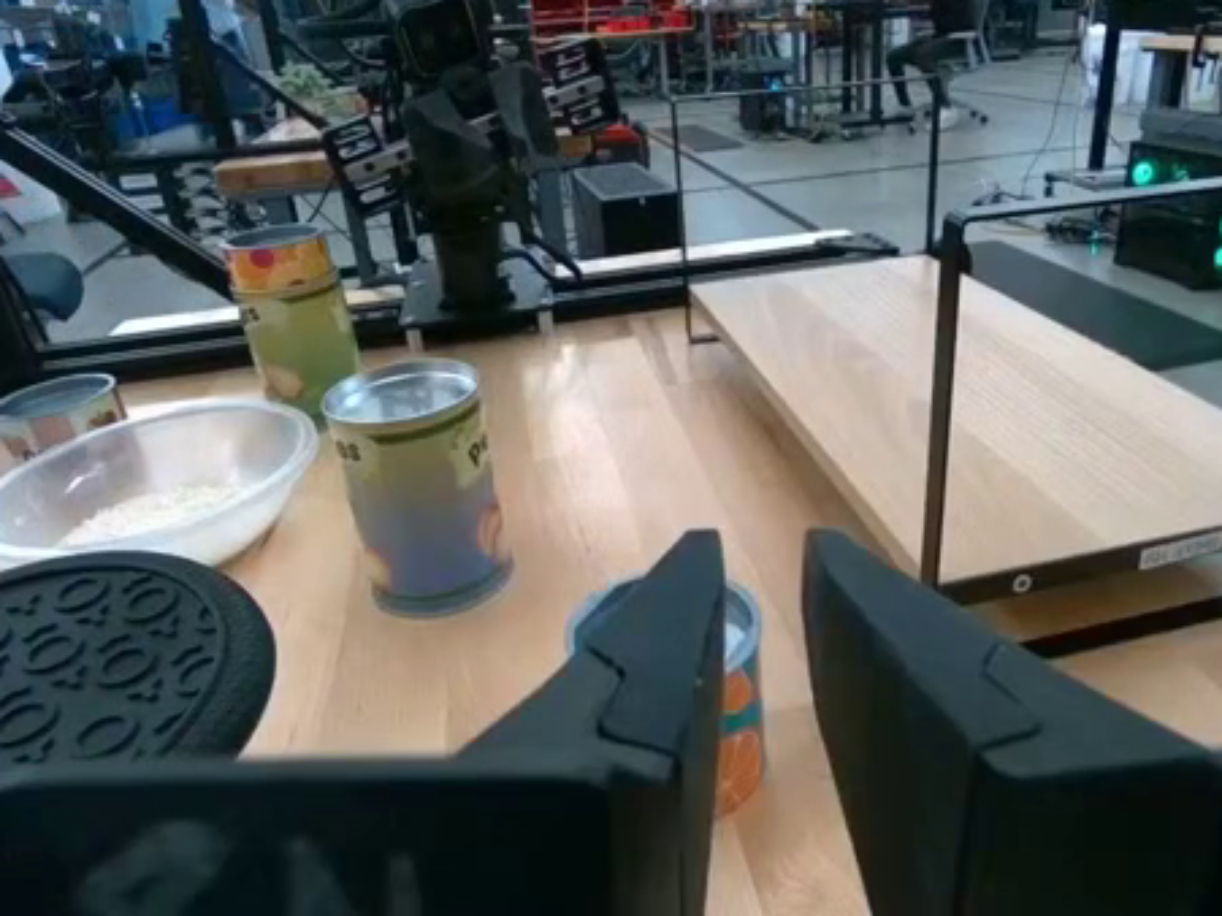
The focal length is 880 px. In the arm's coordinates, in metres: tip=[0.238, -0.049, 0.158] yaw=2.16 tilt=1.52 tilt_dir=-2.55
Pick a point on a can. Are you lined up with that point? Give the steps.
Can: at (402, 410)
Where the gripper would land if it went straight down: below the picture
Error right in the picture ≈ -0.131 m
Error up in the picture ≈ 0.243 m
Picture right, in the arm's axes = (cos(yaw), sin(yaw)) = (cos(2.16), sin(2.16)) = (-0.556, 0.831)
Picture up, in the arm's axes = (-sin(yaw), cos(yaw)) = (-0.831, -0.556)
Move = error right × picture right + error up × picture up = -0.131 × (-0.556, 0.831) + 0.243 × (-0.831, -0.556) = (-0.129, -0.244) m
Target = tip + move = (0.238, -0.049) + (-0.129, -0.244) = (0.109, -0.293) m
Distance to move = √((-0.129)² + (-0.244)²) = 0.276 m
Lined up (within 0.02 m)? 0.276 ≥ 0.02, so no
